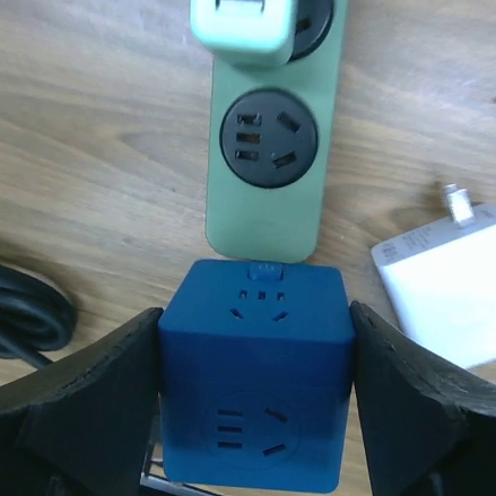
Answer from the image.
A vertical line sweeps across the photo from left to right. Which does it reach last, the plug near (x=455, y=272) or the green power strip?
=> the plug
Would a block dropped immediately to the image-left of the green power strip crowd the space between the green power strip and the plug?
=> no
